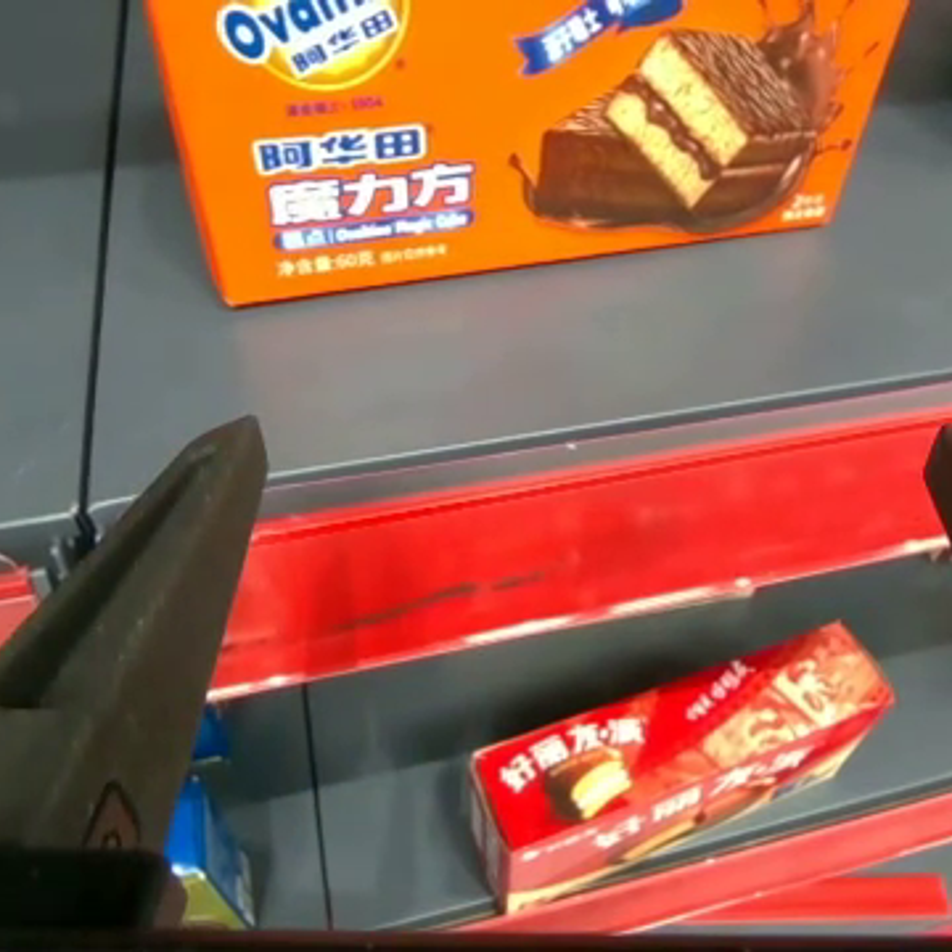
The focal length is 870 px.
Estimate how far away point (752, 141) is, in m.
0.23
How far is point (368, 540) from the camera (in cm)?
19.5
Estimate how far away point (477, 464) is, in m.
0.20
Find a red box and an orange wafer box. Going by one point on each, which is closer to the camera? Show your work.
Red box: at (691, 754), depth ≈ 47.1 cm
Orange wafer box: at (522, 133), depth ≈ 21.4 cm
Depths: 21.4 < 47.1
Closer: orange wafer box
